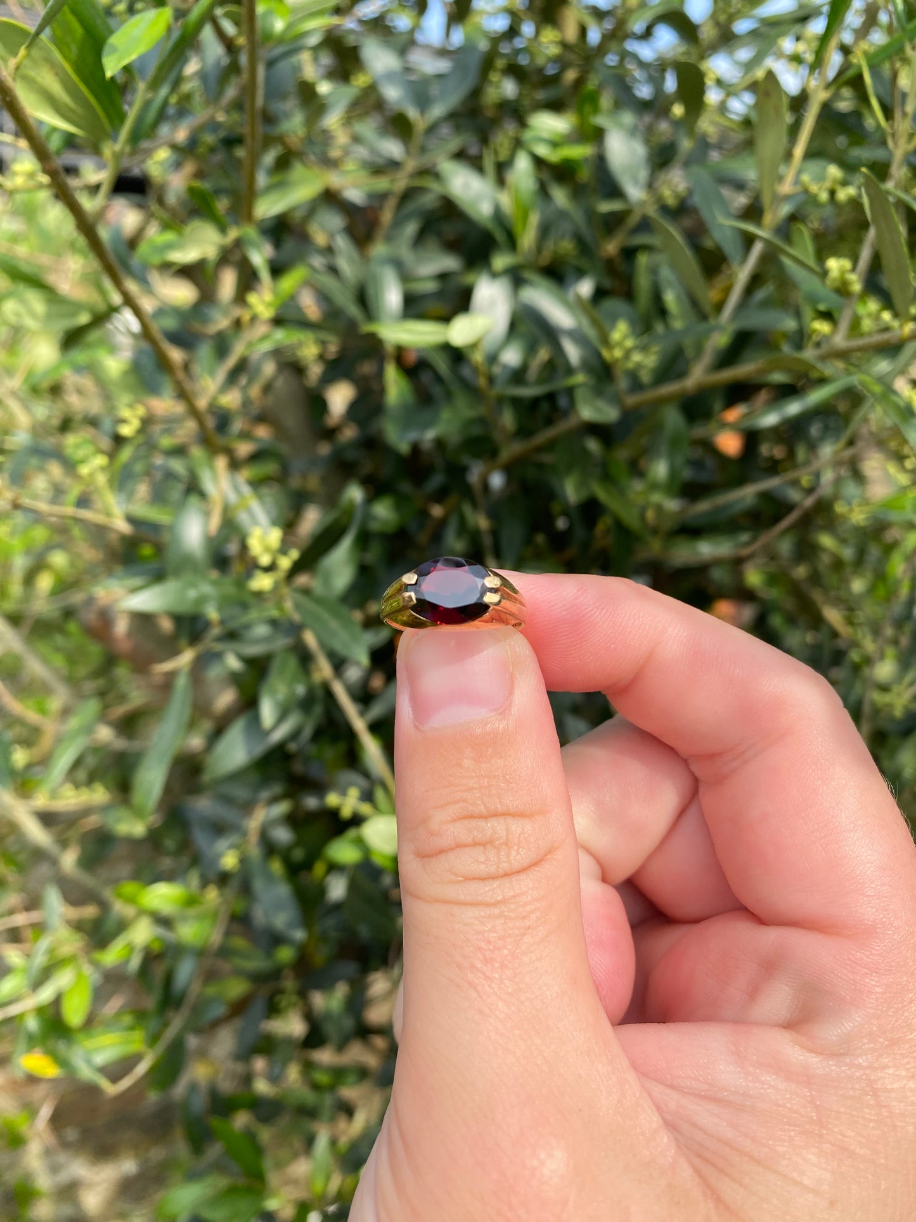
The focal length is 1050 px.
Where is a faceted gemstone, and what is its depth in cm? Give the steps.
Pixel: (451, 590)
Opposite edges: (409, 588), (489, 591)
Apparent size = √((489 - 409)² + (591 - 588)²) = 80 px
True size ≈ 1.1 cm
Distance from the camera = focal length · true size / apparent size = 1050 · 1.1 / 80 = 14.4 cm
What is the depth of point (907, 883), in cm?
16.9
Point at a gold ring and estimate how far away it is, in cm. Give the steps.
Pixel: (452, 597)
Opposite edges: (383, 597), (524, 600)
Apparent size = √((524 - 383)² + (600 - 597)²) = 141 px
True size ≈ 1.9 cm
Distance from the camera = focal length · true size / apparent size = 1050 · 1.9 / 141 = 14.1 cm
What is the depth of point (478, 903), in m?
0.151
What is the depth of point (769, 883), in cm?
18.3
